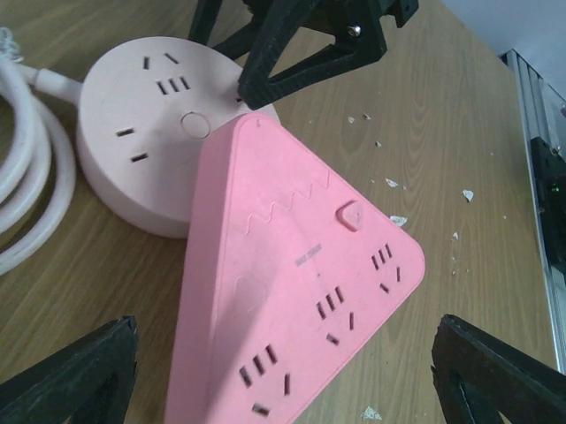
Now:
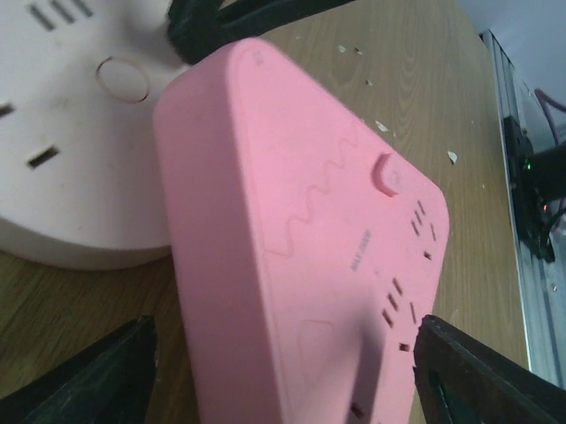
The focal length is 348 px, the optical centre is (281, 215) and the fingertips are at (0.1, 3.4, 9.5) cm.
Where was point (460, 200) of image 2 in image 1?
[476, 237]
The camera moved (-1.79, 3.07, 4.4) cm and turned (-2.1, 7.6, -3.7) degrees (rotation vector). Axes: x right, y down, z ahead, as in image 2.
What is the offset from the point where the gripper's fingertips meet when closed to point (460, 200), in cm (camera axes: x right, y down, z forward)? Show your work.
Same point in image 1: (476, 237)
Lens distortion: small
With the camera's turn undone = (476, 237) rotated by (2.1, -7.6, 3.7) degrees = (418, 234)
Parallax in x = 418 - 460 = -42 px
Pixels from centre = 418 - 281 = 137 px
Depth = (focal length × move right - pixels from centre × move ahead) / parallax = (348 × (-1.79) - 137 × 4.4) / (-42) = (-622.92 - 602.8) / (-42) = -1225.72 / (-42) = 29.2 cm
Right of the camera = (x - centre x) × depth / focal length = (460 - 281) × 29.2 / 348 = 15.0 cm
Down from the camera = (y - centre y) × depth / focal length = (200 - 215) × 29.2 / 348 = -1.3 cm
Offset = (right, down, depth) - fingertips = (15.0, -1.3, 29.2) - (0.1, 3.4, 9.5) = (14.9, -4.7, 19.7) cm
Between the fingers? no
